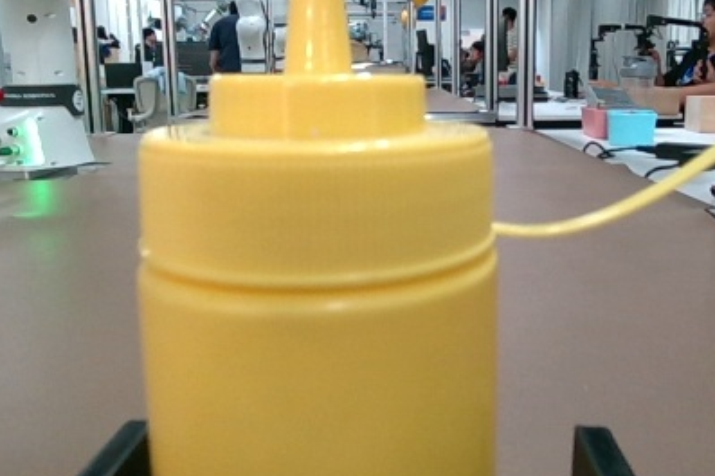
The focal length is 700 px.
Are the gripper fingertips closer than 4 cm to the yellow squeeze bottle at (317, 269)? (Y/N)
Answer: N
